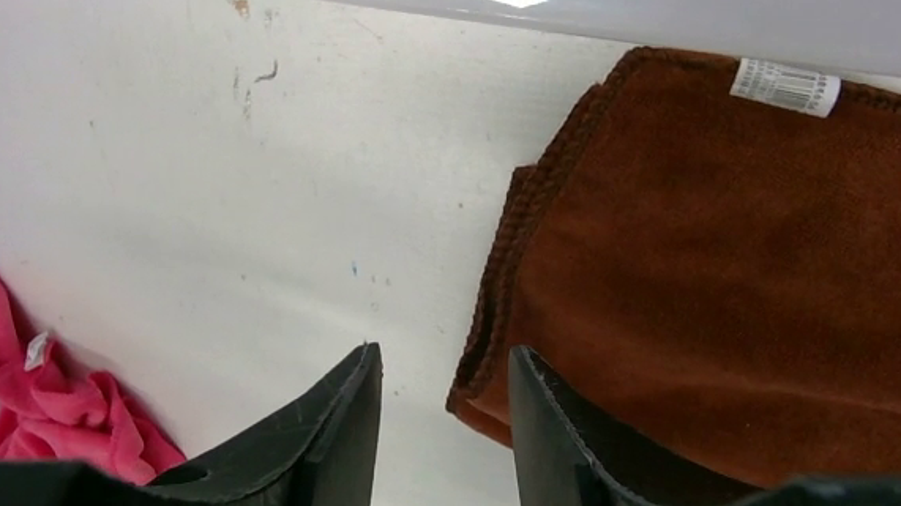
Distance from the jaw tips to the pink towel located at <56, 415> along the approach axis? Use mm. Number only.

129

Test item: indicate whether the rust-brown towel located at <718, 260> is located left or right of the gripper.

right

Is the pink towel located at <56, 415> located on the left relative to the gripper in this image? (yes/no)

Yes.

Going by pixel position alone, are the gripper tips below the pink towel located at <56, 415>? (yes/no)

No.

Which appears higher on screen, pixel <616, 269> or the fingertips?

Pixel <616, 269>.

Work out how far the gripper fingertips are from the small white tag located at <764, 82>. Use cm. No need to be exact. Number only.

11

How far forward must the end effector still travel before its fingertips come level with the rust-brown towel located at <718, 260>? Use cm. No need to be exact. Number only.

4

